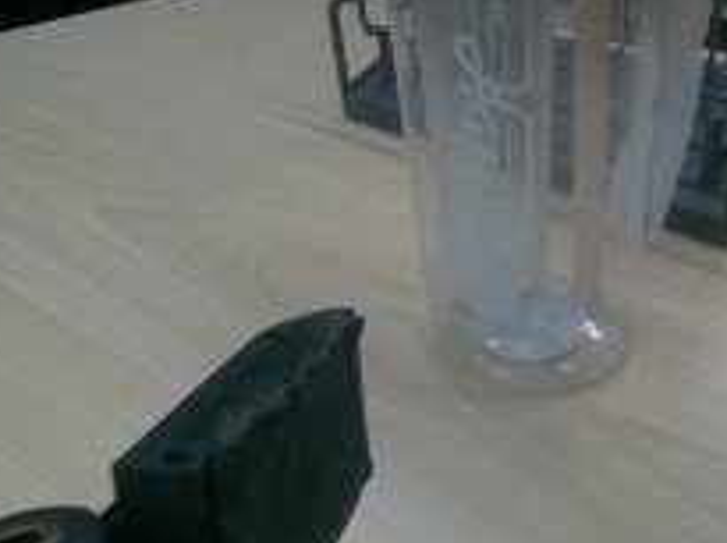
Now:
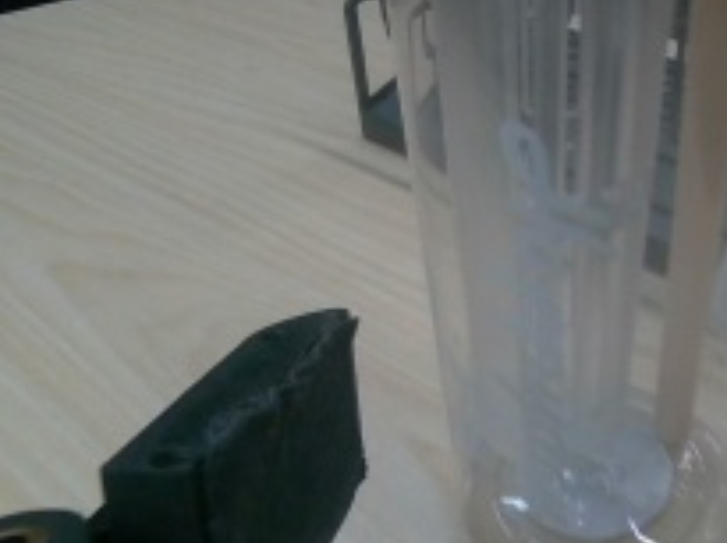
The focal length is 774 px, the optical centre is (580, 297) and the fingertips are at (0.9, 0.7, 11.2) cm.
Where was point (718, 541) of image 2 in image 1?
[619, 360]
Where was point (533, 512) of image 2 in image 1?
[487, 347]
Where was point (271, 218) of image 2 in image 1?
[274, 175]
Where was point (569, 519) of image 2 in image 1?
[513, 349]
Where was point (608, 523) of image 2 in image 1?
[541, 350]
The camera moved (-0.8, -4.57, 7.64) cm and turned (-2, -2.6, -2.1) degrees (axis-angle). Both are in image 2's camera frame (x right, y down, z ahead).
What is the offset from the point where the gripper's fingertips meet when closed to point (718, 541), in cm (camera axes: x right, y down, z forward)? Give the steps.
Same point in image 1: (619, 360)
Lens distortion: small
Corrected for the turn = (619, 360) rotated by (2, 2.6, 2.1) degrees = (652, 335)
Shift in y = 335 − 541 = -206 px
Pixels from centre = 335 − 297 = 38 px
Depth = (focal length × move down − pixels from centre × move ahead) ÷ shift = (774 × (-4.57) − 38 × 7.64) ÷ (-206) = (-3537.18 − 290.32) ÷ (-206) = -3827.5 ÷ (-206) = 18.6 cm
Right of the camera = (x − centre x) × depth ÷ focal length = (718 − 580) × 18.6 ÷ 774 = 3.3 cm
Down from the camera = (y − centre y) × depth ÷ focal length = (541 − 297) × 18.6 ÷ 774 = 5.9 cm
From the fingertips = (right, down, depth) − fingertips = (3.3, 5.9, 18.6) − (0.9, 0.7, 11.2) = (2.4, 5.2, 7.4) cm
Would closing now pinch that exact spot? no
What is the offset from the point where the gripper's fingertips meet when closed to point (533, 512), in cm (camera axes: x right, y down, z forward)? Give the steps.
Same point in image 1: (487, 347)
Lens distortion: small
Corrected for the turn = (487, 347) rotated by (2, 2.6, 2.1) degrees = (521, 317)
Shift in y = 317 − 512 = -195 px
Pixels from centre = 317 − 297 = 20 px
Depth = (focal length × move down − pixels from centre × move ahead) ÷ shift = (774 × (-4.57) − 20 × 7.64) ÷ (-195) = (-3537.18 − 152.8) ÷ (-195) = -3689.98 ÷ (-195) = 18.9 cm
Right of the camera = (x − centre x) × depth ÷ focal length = (533 − 580) × 18.9 ÷ 774 = -1.1 cm
Down from the camera = (y − centre y) × depth ÷ focal length = (512 − 297) × 18.9 ÷ 774 = 5.2 cm
From the fingertips = (right, down, depth) − fingertips = (-1.1, 5.2, 18.9) − (0.9, 0.7, 11.2) = (-2.0, 4.5, 7.7) cm
Would closing now pinch that exact spot? no
